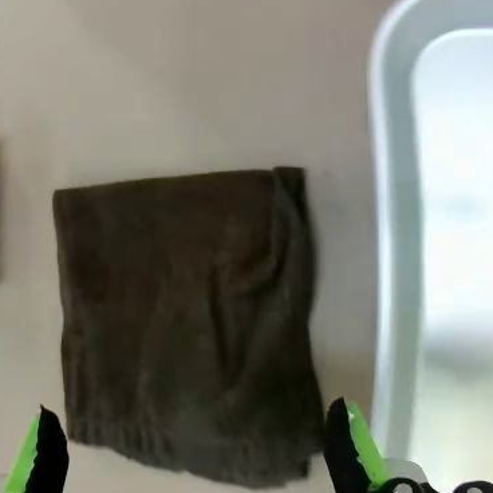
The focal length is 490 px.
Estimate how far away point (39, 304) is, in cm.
33.2
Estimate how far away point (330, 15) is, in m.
0.21
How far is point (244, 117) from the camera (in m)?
0.24
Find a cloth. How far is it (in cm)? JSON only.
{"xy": [182, 324], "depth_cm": 25.7}
